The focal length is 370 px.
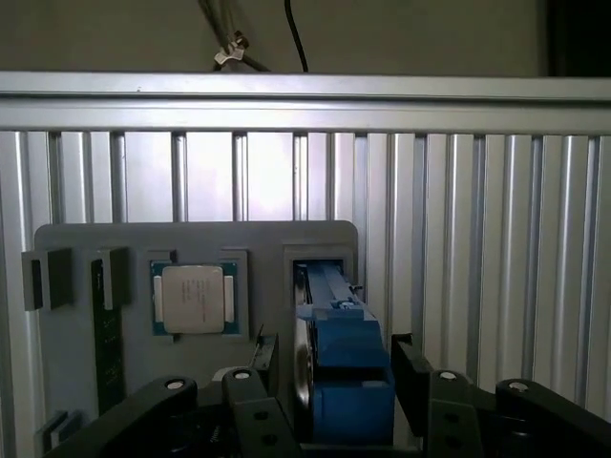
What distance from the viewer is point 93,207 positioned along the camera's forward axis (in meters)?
0.24

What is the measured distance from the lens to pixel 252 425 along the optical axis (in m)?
0.08

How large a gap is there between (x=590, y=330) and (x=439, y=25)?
3.285 ft

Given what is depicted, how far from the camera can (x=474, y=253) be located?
256 mm

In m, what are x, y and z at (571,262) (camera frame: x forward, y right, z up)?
(0.258, 0.184, -0.022)

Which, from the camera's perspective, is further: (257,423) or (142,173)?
(142,173)

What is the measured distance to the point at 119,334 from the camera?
238 millimetres

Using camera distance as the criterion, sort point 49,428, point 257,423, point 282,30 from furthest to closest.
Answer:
1. point 282,30
2. point 49,428
3. point 257,423

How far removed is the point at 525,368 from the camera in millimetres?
262

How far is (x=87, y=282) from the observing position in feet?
0.70

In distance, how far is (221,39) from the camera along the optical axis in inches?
35.95

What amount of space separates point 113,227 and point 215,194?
67 millimetres

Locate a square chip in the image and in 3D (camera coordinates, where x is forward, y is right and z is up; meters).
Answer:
(191,299), at (0.227, -0.070, -0.041)

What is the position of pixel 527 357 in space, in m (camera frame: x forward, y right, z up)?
(0.261, 0.155, -0.089)

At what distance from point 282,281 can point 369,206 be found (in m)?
0.08

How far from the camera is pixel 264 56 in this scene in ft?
3.21

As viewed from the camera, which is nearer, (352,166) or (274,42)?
(352,166)

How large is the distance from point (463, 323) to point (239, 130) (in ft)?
0.66
